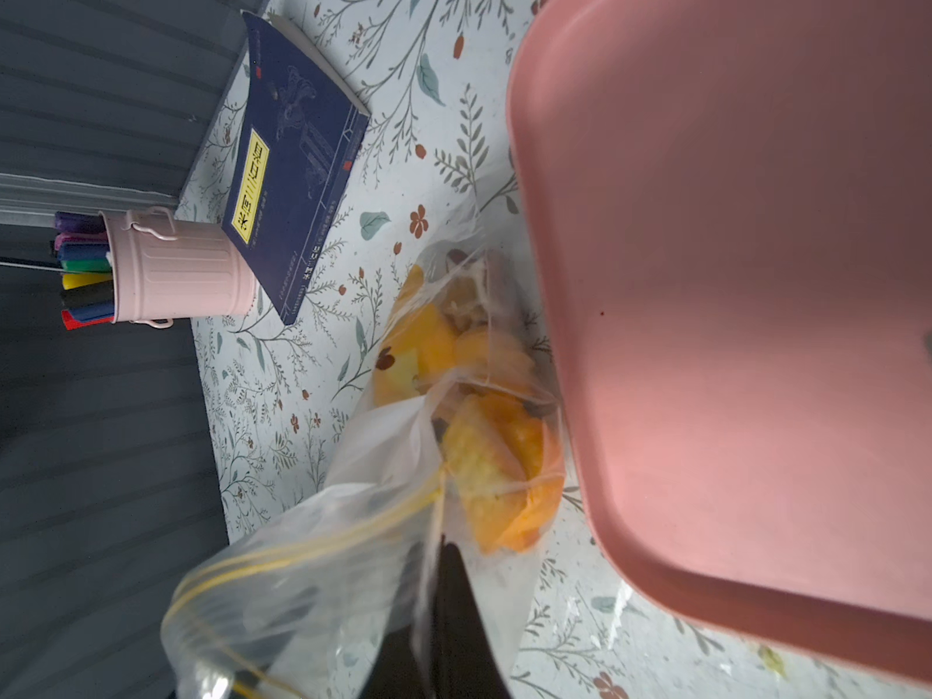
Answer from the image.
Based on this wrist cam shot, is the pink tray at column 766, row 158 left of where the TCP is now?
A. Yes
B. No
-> B.
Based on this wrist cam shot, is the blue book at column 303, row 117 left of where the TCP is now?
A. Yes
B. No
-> A.
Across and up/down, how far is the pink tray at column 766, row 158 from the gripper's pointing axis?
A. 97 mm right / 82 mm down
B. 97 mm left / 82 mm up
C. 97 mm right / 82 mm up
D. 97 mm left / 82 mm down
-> C.
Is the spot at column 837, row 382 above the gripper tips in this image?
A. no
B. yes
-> B.
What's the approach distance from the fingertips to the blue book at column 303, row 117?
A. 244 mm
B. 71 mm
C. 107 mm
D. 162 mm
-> A.
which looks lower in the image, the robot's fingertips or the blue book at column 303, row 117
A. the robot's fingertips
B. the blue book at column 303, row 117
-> A.
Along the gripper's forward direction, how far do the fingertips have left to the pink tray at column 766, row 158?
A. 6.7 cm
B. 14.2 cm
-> A.
